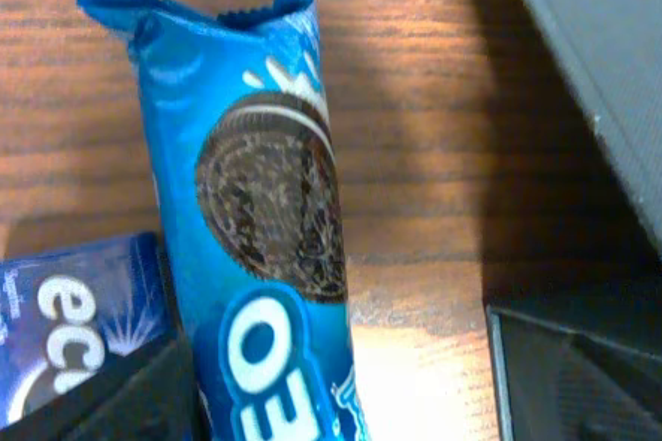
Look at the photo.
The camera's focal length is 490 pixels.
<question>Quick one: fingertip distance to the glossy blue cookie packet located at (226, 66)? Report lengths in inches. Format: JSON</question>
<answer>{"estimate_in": 2.5}</answer>
